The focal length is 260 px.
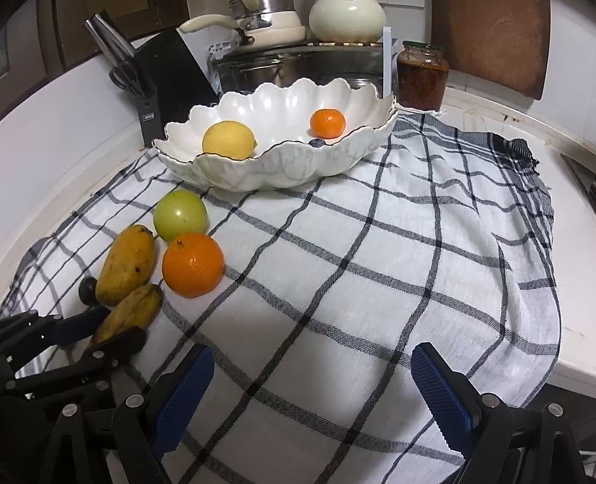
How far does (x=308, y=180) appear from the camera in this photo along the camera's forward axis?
23.9 cm

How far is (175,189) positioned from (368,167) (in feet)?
0.772

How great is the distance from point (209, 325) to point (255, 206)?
126 mm

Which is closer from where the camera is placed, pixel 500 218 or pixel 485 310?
pixel 485 310

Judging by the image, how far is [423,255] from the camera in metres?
0.185

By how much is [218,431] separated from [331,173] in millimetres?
222

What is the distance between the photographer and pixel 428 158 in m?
0.281

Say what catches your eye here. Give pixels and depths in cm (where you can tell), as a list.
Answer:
- jar (422,76): 37.6 cm
- wooden board (492,33)
- rack (300,42)
- black knife block (159,76): 34.9 cm

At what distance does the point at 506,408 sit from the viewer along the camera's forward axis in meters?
0.049

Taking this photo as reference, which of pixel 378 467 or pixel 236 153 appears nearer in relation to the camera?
pixel 378 467

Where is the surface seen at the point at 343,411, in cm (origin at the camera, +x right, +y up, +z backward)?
(2.3, -8.9, -11.7)

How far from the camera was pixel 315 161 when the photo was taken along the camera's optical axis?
0.209 meters

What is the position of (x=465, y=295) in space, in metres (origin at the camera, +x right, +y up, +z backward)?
(0.117, -0.035, -0.155)

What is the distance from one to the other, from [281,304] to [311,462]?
0.332ft

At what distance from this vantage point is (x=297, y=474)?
9.4cm

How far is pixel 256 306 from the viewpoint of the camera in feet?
0.562

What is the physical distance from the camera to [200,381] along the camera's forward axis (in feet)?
0.294
